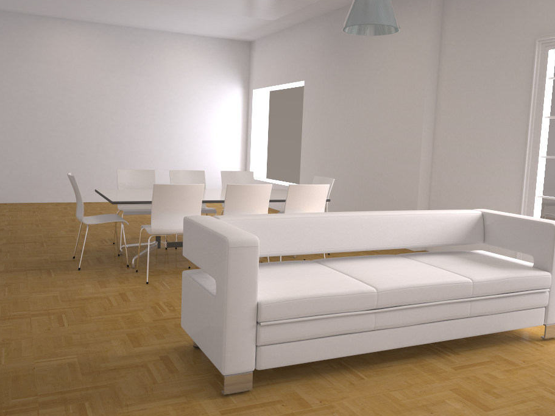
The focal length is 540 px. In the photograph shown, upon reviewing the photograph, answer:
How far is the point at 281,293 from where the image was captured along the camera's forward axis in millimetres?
2963

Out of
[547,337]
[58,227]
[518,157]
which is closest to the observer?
[547,337]

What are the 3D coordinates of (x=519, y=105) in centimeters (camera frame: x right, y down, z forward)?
(259, -110, 578)

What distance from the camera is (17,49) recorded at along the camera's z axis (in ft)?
32.3

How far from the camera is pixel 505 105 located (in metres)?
5.94

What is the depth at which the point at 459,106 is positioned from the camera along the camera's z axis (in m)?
6.56

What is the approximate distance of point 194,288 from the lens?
10.6 ft

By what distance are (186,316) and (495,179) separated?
4.18 metres

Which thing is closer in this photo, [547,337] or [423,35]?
[547,337]

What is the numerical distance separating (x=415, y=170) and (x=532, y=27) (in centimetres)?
216

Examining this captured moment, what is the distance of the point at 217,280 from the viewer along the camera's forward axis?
286cm

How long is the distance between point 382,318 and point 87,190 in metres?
8.75

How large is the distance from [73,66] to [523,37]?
8.01m

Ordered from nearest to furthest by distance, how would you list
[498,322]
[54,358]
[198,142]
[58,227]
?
[54,358] → [498,322] → [58,227] → [198,142]

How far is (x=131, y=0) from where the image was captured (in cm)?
859

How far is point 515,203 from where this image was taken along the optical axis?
231 inches

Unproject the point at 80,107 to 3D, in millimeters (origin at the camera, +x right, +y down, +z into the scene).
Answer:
(-3830, -1956, 10438)

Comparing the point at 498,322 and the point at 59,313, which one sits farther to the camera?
the point at 59,313

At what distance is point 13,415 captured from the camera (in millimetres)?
2564

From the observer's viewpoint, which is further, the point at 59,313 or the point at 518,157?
the point at 518,157

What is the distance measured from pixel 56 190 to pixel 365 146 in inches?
241

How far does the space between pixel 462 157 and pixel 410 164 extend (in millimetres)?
762

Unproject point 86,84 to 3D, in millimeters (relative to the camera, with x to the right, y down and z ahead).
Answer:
(-3713, -2408, 10437)
